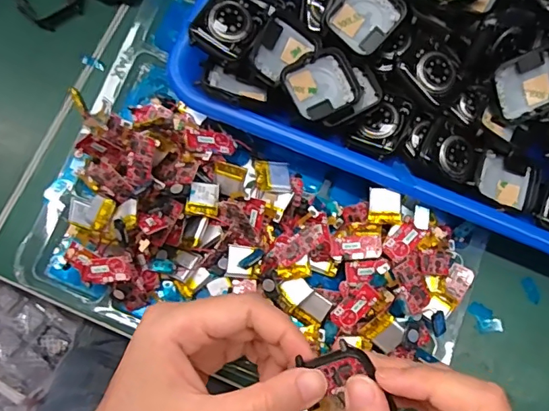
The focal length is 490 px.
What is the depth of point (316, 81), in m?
0.277
